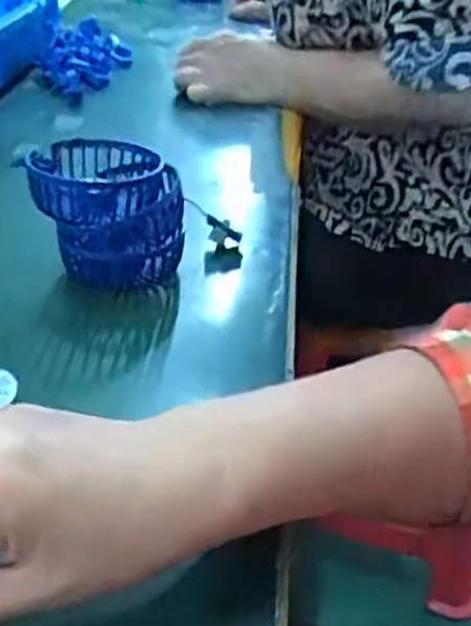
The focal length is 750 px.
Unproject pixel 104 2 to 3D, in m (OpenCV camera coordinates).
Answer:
(-0.198, -0.452, 1.167)

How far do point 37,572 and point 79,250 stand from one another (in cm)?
28.4

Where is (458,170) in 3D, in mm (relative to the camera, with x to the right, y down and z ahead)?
(228, -143, 849)

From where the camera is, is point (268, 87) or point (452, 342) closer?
point (452, 342)

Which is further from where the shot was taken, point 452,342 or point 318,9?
point 318,9

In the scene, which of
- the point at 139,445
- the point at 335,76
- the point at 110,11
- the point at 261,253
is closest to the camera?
the point at 139,445

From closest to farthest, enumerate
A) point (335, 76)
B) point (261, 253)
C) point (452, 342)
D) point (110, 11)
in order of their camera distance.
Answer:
point (452, 342) < point (261, 253) < point (335, 76) < point (110, 11)

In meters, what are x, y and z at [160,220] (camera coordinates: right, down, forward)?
(-0.050, -0.059, 0.501)

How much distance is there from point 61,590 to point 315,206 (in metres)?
0.719

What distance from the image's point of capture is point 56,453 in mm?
245

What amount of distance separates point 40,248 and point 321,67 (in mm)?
356

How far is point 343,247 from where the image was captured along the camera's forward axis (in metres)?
0.867

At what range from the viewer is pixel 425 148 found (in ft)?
2.739

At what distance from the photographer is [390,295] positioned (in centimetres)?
91.6

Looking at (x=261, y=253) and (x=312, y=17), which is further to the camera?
(x=312, y=17)

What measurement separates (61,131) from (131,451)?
22.30 inches

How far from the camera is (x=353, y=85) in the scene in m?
0.750

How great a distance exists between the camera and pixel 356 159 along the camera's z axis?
33.99 inches

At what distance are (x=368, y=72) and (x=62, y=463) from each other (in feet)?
1.891

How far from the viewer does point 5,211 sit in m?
0.654

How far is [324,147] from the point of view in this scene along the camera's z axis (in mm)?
883

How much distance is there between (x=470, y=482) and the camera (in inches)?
13.45

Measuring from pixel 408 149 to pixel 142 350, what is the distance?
0.474m
